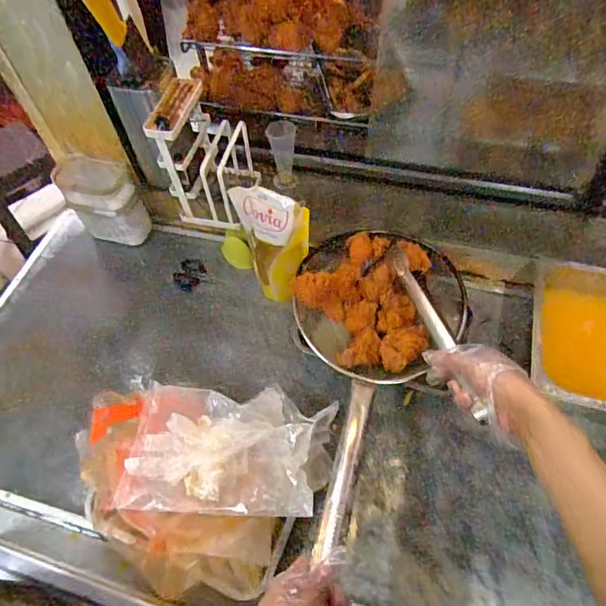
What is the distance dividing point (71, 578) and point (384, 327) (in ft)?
1.862

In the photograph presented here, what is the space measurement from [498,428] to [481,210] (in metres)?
0.573

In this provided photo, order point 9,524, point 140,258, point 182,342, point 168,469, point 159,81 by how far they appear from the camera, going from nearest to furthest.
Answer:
point 168,469, point 9,524, point 159,81, point 182,342, point 140,258

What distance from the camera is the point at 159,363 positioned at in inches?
33.46

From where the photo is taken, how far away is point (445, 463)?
72.9 cm

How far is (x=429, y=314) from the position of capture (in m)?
0.695

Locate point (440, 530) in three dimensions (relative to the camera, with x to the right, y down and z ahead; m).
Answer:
(0.204, 0.337, 0.681)

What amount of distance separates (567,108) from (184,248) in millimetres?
796

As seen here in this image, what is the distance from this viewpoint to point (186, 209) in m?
0.860

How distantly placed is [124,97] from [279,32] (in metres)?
0.363

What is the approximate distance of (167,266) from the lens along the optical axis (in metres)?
0.973

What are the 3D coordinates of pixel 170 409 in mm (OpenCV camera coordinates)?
(-199, 160, 692)

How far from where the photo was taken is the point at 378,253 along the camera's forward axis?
0.845 meters

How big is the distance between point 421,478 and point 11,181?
209.8cm

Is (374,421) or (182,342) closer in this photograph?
(374,421)

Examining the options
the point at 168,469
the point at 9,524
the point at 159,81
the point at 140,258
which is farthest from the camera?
the point at 140,258

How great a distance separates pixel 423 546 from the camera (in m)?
0.671

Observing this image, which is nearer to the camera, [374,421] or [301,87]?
[374,421]

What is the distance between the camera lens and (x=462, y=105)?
0.909 meters

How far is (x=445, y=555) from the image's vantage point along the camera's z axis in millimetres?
662

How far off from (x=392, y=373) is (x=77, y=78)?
737 millimetres

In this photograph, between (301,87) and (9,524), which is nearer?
(9,524)

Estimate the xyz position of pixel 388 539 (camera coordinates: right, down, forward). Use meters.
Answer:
(0.126, 0.349, 0.677)
